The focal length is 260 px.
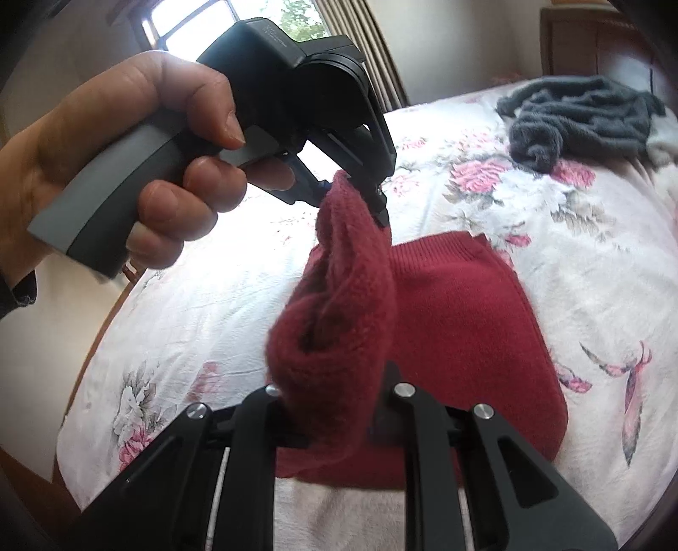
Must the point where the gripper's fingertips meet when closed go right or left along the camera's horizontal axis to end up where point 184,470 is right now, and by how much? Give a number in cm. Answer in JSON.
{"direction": "left", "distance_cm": 3.8}

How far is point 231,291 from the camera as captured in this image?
471 mm

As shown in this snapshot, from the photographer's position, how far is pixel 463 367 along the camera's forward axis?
20.4 centimetres

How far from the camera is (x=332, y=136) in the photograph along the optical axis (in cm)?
15.0

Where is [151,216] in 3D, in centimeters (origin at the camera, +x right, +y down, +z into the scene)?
(-7.0, -2.3, 7.6)

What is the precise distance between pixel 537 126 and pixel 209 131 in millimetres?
591

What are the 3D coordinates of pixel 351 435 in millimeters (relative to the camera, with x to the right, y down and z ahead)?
(3, 46, 67)

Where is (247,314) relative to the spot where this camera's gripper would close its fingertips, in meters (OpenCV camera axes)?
(-0.152, 0.022, 0.271)

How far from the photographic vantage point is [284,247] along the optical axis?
524 mm

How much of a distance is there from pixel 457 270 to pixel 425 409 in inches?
10.27

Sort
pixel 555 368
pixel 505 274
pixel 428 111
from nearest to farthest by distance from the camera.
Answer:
pixel 555 368 → pixel 505 274 → pixel 428 111

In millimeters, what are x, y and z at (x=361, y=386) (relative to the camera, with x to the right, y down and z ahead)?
(6, 31, 70)

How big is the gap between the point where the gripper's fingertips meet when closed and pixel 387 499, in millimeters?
148

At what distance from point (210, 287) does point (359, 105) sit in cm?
50.0

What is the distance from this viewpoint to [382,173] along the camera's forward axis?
0.172 m

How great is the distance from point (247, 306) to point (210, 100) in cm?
37.6

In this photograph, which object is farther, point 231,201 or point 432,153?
point 432,153

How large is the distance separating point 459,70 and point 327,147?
5.802ft

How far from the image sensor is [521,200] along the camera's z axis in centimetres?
33.1

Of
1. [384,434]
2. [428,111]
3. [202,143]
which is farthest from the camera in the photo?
[428,111]

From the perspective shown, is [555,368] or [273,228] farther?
[273,228]

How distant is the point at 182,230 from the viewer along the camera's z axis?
9.0 cm

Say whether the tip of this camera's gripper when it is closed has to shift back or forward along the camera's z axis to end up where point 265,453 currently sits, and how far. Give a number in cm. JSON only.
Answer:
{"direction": "back", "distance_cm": 7.8}

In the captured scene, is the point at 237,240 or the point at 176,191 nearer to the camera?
the point at 176,191

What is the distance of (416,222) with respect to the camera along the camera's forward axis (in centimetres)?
41.3

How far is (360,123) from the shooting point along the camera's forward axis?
123 mm

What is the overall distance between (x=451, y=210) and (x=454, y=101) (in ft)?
2.982
